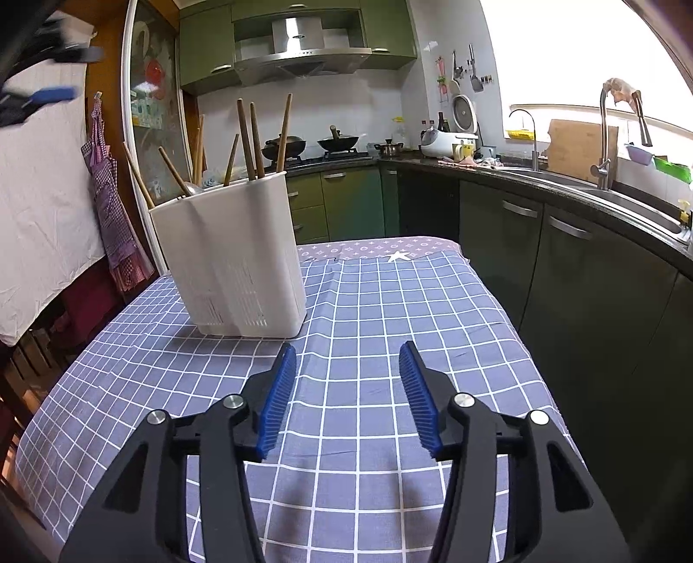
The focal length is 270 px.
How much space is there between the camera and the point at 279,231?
0.717ft

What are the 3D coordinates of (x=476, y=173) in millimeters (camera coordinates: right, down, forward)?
(435, -370, 748)

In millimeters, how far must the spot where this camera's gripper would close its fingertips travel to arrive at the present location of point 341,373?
97

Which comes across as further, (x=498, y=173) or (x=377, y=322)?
(x=498, y=173)

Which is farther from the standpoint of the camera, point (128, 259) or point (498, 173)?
point (128, 259)

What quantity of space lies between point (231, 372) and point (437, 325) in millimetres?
208

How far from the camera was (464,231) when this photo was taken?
0.929 meters

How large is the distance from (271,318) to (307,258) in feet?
0.692

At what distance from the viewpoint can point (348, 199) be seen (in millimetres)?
1704

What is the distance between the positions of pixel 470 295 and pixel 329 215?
1.536m

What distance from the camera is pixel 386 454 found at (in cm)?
14.8

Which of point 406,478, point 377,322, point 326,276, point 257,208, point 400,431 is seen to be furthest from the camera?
point 326,276

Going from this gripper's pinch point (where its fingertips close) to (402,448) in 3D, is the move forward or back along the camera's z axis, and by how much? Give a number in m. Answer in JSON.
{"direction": "forward", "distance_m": 0.020}

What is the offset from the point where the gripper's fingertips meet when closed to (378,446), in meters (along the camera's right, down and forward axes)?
(0.022, 0.071, 0.025)

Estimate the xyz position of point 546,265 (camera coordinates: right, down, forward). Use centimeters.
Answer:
(53.3, -5.3, 55.5)

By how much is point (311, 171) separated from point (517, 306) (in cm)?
138.4

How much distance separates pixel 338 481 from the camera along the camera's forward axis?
13.4 centimetres

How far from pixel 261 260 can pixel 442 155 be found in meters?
1.410

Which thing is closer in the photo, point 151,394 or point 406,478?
point 406,478

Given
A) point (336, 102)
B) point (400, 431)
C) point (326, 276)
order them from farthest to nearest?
point (336, 102) > point (326, 276) > point (400, 431)

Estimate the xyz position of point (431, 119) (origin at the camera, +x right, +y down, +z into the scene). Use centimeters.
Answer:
(63.3, -120.9, 159.9)

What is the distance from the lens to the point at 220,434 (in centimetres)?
6.0

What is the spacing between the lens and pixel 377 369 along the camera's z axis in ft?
0.714

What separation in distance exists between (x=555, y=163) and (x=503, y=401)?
1182mm

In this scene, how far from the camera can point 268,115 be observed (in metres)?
1.771

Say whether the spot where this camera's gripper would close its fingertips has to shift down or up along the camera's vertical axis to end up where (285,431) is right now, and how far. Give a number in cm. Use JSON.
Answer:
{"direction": "down", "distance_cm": 6.9}

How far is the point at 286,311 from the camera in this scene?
24.8cm
